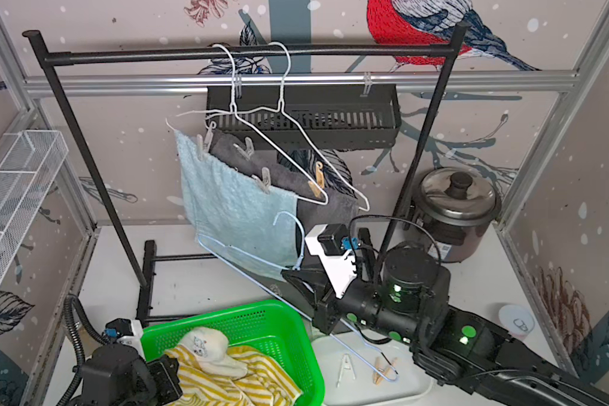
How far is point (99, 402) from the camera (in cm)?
53.3
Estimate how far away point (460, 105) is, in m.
1.01
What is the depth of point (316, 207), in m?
0.77
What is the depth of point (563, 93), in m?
0.97
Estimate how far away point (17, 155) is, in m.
0.89
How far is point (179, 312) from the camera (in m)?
1.04
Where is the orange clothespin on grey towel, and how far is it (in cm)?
(318, 171), 74.4 cm
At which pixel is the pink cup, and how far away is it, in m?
(519, 321), 0.957 m
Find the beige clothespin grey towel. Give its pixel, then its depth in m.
(247, 153), 0.818 m
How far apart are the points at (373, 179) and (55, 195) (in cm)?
84.3
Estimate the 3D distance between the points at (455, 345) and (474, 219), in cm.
61.1
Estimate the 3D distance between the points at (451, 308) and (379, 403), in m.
0.36
